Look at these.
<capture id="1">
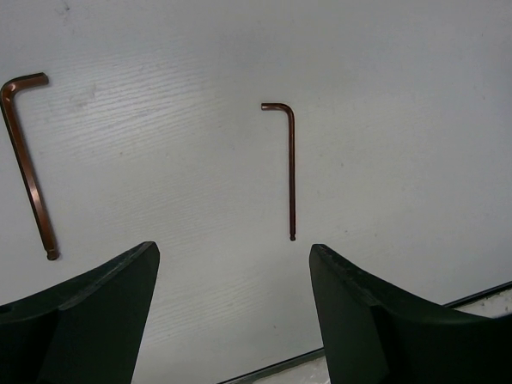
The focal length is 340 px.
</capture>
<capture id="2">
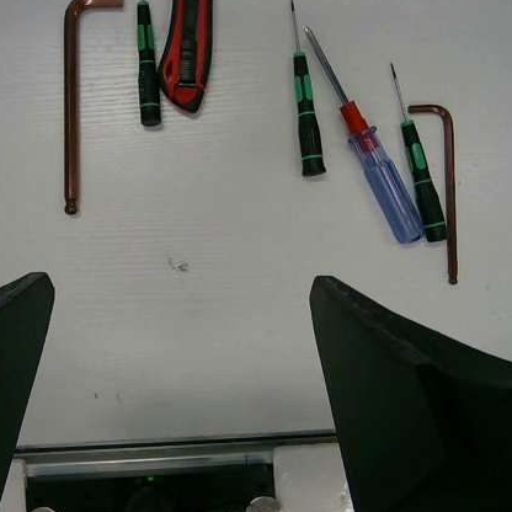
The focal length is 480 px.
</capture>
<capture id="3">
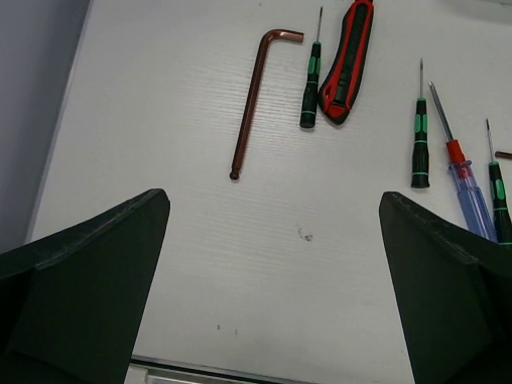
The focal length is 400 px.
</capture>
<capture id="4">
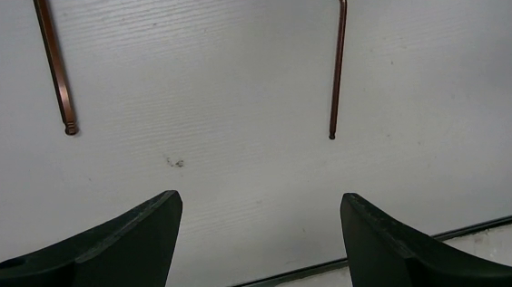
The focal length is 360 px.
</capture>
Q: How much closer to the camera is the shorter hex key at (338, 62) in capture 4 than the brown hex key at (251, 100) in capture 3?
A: 81 millimeters
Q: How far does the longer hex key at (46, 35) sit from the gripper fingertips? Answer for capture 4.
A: approx. 276 millimeters
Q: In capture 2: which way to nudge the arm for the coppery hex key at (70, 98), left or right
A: left
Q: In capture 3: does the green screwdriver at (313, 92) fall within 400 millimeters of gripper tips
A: yes
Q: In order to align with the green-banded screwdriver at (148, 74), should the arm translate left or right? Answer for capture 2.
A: left
